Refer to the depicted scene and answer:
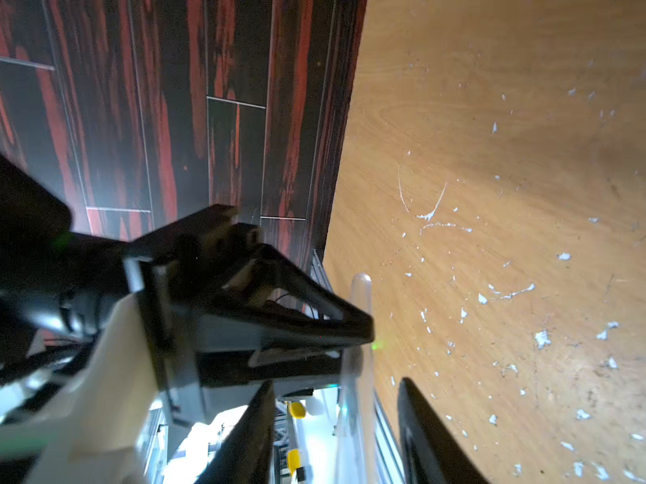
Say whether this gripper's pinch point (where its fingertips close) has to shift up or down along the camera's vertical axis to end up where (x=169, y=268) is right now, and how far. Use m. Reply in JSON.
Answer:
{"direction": "up", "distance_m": 0.040}

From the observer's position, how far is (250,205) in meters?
0.65

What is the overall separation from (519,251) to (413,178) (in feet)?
0.49

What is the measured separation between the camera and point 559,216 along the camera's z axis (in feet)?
0.54

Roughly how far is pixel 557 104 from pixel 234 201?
1.926ft

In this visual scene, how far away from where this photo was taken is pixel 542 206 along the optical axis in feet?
0.57

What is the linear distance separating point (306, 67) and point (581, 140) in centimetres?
51.4

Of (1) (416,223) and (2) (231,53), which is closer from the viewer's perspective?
(1) (416,223)

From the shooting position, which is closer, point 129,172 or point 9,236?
point 9,236

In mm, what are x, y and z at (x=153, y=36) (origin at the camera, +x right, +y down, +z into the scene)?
(-294, -332, 475)

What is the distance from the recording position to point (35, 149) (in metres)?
0.51

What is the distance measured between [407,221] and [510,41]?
17.5 cm

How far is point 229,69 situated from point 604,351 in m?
0.62

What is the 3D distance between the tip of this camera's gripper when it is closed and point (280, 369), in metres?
0.04

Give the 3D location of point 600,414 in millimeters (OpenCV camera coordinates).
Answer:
(151, 88, 144)

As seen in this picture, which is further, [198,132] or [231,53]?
[198,132]

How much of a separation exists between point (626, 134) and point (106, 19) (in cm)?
66.7

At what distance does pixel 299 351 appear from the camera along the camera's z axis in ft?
0.40

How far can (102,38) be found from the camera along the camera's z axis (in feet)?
1.51

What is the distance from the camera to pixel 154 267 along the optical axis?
107mm

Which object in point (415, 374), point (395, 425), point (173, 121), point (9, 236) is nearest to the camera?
point (9, 236)

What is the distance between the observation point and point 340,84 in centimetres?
57.2

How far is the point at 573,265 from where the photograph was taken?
15.8 cm

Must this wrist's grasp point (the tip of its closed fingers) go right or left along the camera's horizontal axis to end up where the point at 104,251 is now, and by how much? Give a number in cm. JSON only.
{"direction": "left", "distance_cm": 10.9}

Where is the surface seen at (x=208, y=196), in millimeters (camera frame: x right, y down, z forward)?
(-257, -97, 618)

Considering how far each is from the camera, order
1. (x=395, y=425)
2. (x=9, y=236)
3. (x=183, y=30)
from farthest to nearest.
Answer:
(x=183, y=30) > (x=395, y=425) > (x=9, y=236)

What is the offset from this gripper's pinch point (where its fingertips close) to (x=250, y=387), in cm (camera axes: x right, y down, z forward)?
(-3.6, 1.2, 3.0)
